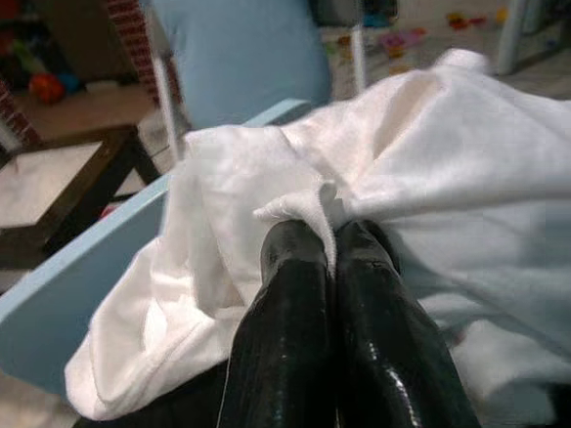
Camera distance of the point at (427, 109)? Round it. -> I'd estimate 10 cm.
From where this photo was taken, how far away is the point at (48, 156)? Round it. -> 96 cm from the camera.
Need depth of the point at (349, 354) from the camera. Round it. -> I'd estimate 6 cm.
